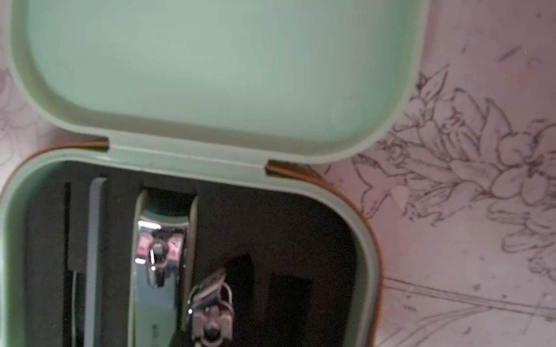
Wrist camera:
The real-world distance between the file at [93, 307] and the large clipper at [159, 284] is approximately 2.3 cm.
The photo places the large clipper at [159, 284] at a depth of 9.0 cm.
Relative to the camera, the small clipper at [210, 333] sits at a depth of 9.2 cm.
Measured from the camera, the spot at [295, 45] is 9.3 cm away.
